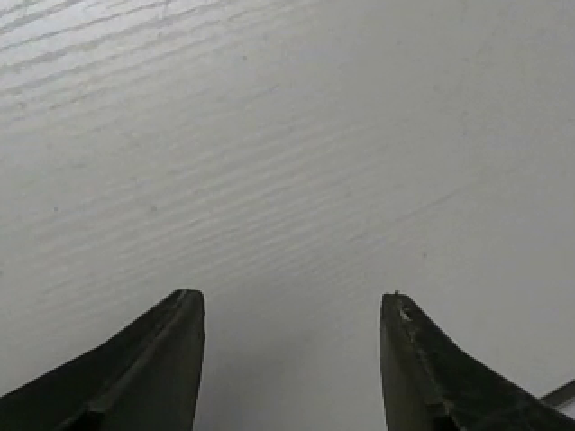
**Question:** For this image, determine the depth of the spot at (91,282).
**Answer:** Looks like 10 in.

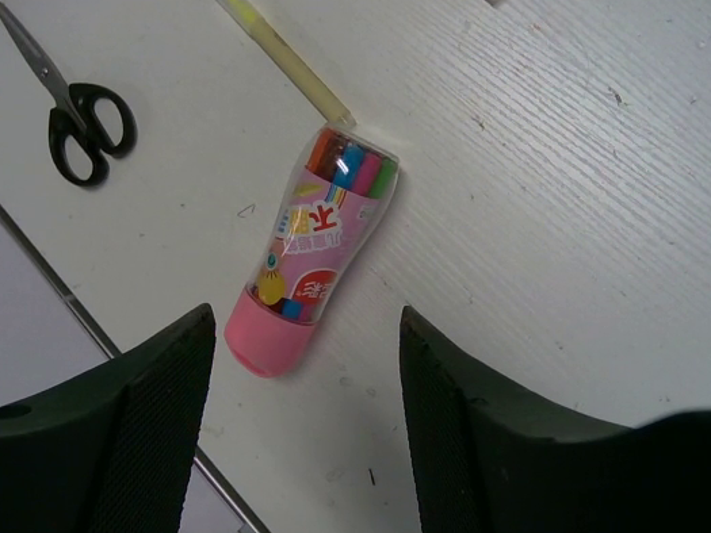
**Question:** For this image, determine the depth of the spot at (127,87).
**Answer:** Looks like 13 in.

